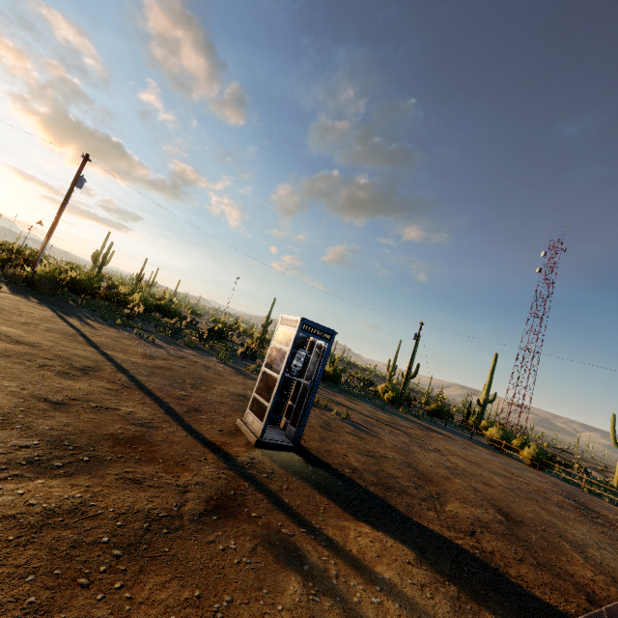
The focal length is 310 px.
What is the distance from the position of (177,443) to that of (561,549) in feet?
26.5

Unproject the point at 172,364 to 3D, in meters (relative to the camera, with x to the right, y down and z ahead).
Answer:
(-4.89, 1.99, 11.06)

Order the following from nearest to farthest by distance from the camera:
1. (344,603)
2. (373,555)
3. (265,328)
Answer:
(344,603), (373,555), (265,328)

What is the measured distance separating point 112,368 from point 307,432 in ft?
17.4

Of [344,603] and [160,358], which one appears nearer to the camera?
[344,603]

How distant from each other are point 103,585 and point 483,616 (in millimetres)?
3853

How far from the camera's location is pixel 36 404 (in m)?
4.57

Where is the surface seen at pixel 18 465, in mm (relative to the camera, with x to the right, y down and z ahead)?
(-2997, 1621, 3191)

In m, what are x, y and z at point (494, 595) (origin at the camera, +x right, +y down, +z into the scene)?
(2.36, 3.63, 3.92)

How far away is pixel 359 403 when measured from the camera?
826 inches

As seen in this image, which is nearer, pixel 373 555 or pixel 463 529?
pixel 373 555

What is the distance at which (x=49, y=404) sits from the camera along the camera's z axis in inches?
187

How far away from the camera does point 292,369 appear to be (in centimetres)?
730

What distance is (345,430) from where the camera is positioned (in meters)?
10.6

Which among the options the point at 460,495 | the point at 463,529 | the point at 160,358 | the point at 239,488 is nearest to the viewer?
the point at 239,488

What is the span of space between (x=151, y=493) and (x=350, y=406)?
15.1m

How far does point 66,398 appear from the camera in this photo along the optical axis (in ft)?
16.9

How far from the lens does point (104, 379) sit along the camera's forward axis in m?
6.76

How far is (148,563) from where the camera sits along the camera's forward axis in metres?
2.59

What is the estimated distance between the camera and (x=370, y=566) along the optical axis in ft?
11.6

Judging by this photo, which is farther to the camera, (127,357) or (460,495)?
(127,357)

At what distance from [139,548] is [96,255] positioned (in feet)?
179

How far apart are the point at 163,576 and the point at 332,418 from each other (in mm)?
9717
